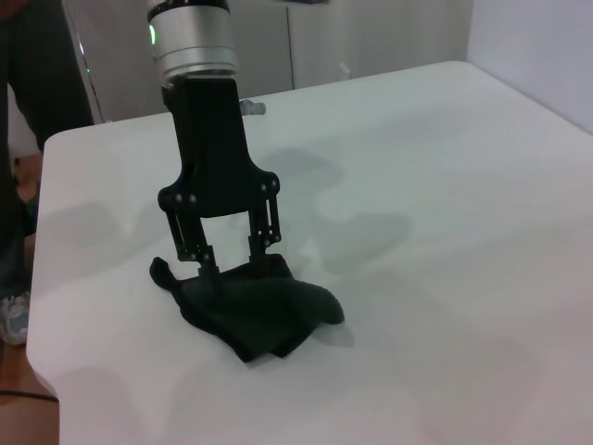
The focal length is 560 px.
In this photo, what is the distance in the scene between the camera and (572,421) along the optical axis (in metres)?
0.345

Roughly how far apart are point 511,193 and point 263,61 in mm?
1698

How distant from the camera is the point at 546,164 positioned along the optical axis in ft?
1.917

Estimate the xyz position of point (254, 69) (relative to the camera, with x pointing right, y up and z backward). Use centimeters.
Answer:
(-18.1, 58.0, -211.3)

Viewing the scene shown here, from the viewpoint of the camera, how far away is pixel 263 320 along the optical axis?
0.396 m

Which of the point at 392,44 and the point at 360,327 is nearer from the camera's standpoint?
the point at 360,327

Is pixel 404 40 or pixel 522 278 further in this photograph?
pixel 404 40

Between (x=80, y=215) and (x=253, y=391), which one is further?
(x=80, y=215)

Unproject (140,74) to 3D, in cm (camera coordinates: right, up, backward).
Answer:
(-58.3, 53.9, -203.3)

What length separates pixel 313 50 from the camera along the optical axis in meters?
1.933

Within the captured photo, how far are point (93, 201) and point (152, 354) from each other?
22.4cm

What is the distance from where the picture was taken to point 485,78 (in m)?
0.763

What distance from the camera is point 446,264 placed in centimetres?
46.6

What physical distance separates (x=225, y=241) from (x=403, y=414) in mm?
224

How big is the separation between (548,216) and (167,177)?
37.8 cm

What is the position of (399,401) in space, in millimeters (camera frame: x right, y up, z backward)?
(62, -113, -360)

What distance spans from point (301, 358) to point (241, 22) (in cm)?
180.9

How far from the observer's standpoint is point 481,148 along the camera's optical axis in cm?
61.7

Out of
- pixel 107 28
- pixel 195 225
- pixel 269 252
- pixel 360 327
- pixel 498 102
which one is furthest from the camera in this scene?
pixel 107 28

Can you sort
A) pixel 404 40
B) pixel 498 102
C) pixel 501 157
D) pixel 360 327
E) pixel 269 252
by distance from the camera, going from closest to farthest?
1. pixel 360 327
2. pixel 269 252
3. pixel 501 157
4. pixel 498 102
5. pixel 404 40

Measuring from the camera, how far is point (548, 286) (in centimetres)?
44.0

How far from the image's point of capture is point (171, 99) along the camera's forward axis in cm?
34.8

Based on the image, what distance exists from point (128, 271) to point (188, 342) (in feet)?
0.339
